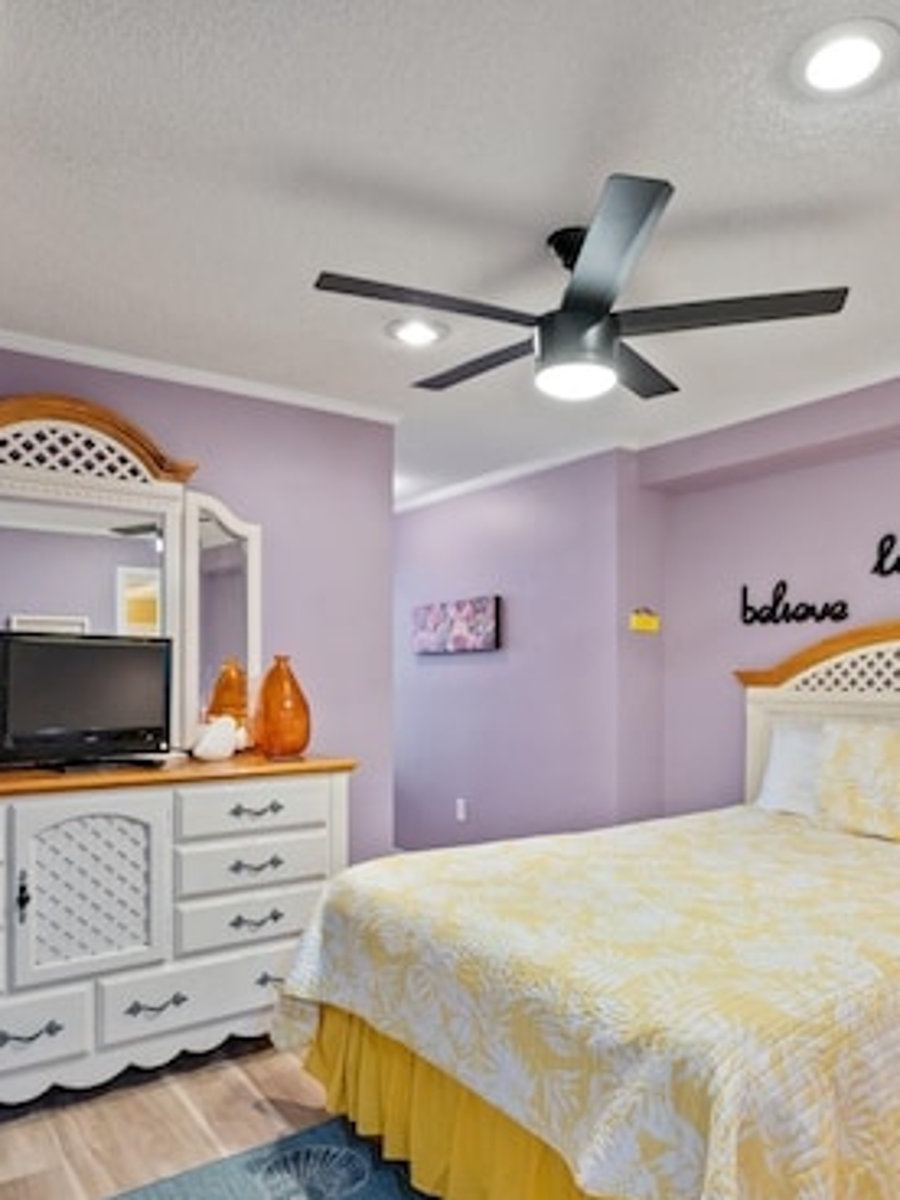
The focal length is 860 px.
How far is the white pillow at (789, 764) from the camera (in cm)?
338.7
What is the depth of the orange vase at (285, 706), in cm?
312.5
